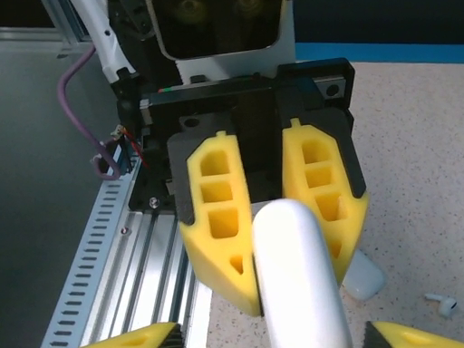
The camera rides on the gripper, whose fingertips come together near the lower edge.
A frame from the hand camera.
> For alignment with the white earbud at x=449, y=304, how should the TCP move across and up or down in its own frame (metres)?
right: 0.190 metres, then down: 0.184 metres
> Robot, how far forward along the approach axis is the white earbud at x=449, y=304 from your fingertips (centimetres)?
~22.3 centimetres
